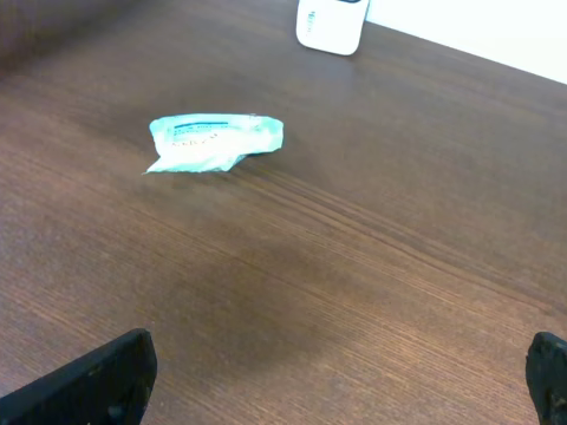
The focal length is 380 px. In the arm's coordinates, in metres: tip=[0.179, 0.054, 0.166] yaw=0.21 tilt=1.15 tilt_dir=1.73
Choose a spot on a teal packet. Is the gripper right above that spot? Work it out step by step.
Teal packet: at (203, 141)
Going straight down, the gripper lands: below the image
Gap right in the image ≈ -0.113 m
Gap up in the image ≈ 0.243 m
Image right, in the arm's axes = (cos(yaw), sin(yaw)) = (cos(0.21), sin(0.21)) = (0.978, 0.208)
Image up, in the arm's axes = (-sin(yaw), cos(yaw)) = (-0.208, 0.978)
Move = gap right · image right + gap up · image up = -0.113 · (0.978, 0.208) + 0.243 · (-0.208, 0.978) = (-0.161, 0.214) m
Target = tip + move = (0.179, 0.054) + (-0.161, 0.214) = (0.018, 0.268) m
Distance to move = √((-0.161)² + 0.214²) = 0.268 m
Lined up (within 0.02 m)? 0.268 ≥ 0.02, so no
